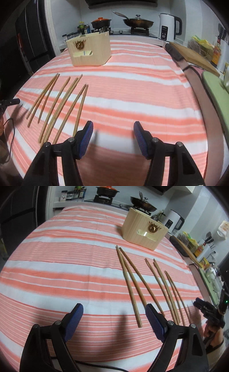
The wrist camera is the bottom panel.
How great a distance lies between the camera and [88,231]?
0.277 metres

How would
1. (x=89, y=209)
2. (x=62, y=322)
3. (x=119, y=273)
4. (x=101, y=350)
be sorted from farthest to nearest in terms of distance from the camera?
(x=89, y=209) → (x=119, y=273) → (x=101, y=350) → (x=62, y=322)

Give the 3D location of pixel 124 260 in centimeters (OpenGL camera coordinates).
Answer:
(2.8, 5.4, -23.5)

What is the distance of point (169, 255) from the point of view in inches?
15.33

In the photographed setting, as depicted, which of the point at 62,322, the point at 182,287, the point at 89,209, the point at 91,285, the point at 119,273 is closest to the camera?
the point at 62,322

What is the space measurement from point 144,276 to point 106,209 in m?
0.600

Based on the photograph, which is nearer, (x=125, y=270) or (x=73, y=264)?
(x=73, y=264)

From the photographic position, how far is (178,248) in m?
0.502

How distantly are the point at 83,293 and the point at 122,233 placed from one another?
0.992 ft

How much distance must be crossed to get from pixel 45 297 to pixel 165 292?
281mm

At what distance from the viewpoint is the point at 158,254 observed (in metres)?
0.350

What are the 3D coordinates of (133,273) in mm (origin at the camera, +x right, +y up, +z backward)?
(50, 18, -221)

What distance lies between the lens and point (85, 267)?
0.185m

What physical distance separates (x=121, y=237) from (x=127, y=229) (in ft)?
0.130

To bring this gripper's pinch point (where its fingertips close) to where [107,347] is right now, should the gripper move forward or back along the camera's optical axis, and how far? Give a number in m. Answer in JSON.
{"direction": "back", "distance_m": 0.020}

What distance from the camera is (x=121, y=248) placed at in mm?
262

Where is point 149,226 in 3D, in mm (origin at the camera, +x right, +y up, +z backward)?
(129, 193, -252)

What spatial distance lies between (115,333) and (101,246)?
0.223 metres

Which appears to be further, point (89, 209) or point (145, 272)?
point (89, 209)

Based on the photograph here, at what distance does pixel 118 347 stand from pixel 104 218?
21.59 inches

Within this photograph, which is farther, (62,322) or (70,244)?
(70,244)

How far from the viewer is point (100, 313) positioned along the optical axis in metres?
0.141

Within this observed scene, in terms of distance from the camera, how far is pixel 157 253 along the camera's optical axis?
1.160ft

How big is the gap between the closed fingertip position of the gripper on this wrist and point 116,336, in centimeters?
5.8

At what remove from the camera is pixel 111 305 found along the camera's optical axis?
0.156 metres

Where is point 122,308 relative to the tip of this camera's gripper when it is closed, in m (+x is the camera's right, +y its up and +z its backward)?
(0.017, -0.017, -0.027)

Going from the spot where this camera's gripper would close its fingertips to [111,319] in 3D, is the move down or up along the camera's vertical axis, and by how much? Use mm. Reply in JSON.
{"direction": "down", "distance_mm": 31}
